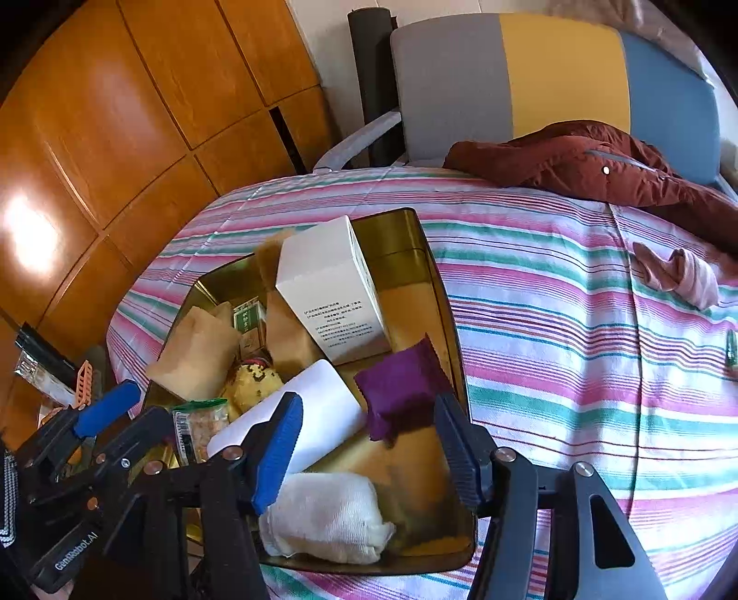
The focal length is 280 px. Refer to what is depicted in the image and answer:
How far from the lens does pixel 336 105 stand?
1.08 m

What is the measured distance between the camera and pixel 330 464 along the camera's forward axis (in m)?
0.18

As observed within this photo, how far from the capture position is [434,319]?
0.750 ft

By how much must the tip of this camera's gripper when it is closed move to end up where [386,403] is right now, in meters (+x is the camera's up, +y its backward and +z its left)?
(-0.011, -0.034, -0.010)

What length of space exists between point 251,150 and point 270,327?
39.06 inches

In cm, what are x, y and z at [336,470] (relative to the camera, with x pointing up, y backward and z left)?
(-10.2, -17.7, 2.1)

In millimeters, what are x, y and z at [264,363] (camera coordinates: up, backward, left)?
(-28, -186, 72)

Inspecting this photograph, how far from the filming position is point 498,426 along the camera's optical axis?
0.16 meters

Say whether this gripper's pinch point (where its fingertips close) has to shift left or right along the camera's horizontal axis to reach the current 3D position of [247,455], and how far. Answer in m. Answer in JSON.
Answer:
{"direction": "left", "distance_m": 0.038}

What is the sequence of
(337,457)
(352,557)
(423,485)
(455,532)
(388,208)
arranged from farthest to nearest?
(388,208) > (337,457) > (423,485) > (455,532) > (352,557)

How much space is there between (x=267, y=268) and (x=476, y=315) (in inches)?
7.37

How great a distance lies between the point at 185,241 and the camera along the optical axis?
0.55 m

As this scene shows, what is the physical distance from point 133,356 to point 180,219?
576 mm

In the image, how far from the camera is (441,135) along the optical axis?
0.75m

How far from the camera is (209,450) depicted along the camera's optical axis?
138 mm

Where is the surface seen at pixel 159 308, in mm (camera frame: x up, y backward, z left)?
(26, -401, 367)

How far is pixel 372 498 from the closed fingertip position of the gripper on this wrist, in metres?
0.06

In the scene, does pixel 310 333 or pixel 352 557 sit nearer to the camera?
pixel 352 557

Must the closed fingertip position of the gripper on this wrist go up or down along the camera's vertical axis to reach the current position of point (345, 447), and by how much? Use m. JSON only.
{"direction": "down", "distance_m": 0.051}

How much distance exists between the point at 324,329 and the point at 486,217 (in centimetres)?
22.4

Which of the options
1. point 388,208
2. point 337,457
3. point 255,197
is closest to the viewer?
point 337,457

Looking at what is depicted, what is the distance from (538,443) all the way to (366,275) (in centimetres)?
16.2

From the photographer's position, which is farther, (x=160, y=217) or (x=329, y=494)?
(x=160, y=217)

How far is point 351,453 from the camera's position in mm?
183

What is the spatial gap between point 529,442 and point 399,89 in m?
1.01

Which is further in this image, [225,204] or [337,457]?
[225,204]

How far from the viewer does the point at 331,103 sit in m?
1.07
